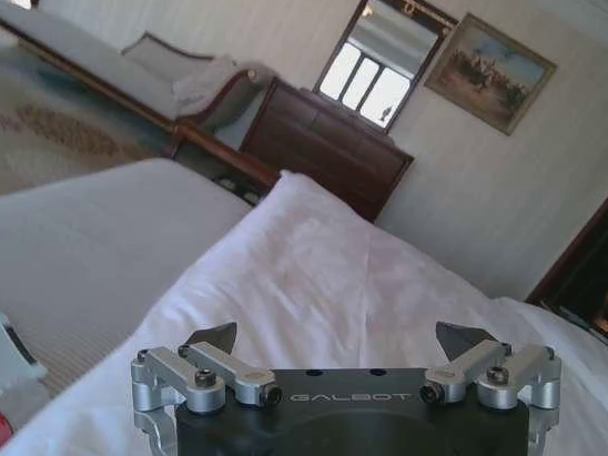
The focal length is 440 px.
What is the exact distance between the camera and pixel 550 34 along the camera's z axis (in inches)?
126.01

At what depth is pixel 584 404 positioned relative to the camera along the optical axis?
1129 millimetres

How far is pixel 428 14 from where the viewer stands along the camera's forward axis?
3.232 meters

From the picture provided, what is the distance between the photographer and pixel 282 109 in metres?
3.146

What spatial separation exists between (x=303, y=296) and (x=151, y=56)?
3.266 meters

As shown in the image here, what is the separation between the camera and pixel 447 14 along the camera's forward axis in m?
3.219

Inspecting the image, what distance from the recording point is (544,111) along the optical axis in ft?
10.953

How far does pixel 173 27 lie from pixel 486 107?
8.417ft

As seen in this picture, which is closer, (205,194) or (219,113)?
(205,194)

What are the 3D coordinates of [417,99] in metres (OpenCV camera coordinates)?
(0.900, -1.017, 3.441)

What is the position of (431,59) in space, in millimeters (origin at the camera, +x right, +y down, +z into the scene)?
(973, -1291, 3327)

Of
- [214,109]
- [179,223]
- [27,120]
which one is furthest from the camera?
[214,109]

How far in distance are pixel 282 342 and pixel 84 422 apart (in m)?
0.311

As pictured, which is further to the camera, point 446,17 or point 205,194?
point 446,17

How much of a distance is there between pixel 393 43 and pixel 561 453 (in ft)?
10.227

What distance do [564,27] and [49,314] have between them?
3.762 m

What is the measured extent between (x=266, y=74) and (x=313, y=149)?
1.979ft

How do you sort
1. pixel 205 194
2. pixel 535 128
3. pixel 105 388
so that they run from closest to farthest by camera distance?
pixel 105 388 < pixel 205 194 < pixel 535 128

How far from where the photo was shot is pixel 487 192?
3548 millimetres

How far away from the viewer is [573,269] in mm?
3461

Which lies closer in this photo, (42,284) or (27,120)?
(42,284)

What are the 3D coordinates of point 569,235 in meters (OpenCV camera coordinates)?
(2.193, 0.064, 3.543)

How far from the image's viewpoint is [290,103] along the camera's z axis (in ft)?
10.256
